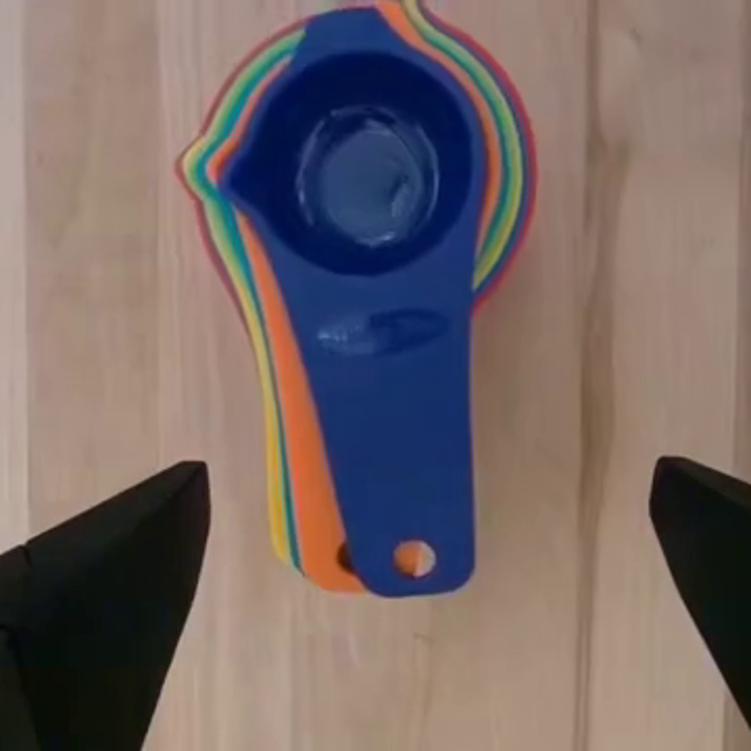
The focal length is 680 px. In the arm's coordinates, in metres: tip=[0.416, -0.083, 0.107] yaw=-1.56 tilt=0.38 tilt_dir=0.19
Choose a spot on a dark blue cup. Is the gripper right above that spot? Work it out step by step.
Dark blue cup: pixel (368, 178)
Spot straight below the gripper: (434, 471)
Offset right in the image ≈ -0.015 m
Offset up in the image ≈ 0.069 m
Image right, in the arm's axes = (cos(yaw), sin(yaw)) = (cos(-1.56), sin(-1.56)) = (0.011, -1.000)
Image up, in the arm's axes = (-sin(yaw), cos(yaw)) = (1.000, 0.011)
Move = offset right × image right + offset up × image up = -0.015 × (0.011, -1.000) + 0.069 × (1.000, 0.011) = (0.069, 0.016) m
Target = tip + move = (0.416, -0.083) + (0.069, 0.016) = (0.485, -0.067) m
Distance to move = √(0.069² + 0.016²) = 0.071 m
Lined up (within 0.02 m)? 0.071 ≥ 0.02, so no
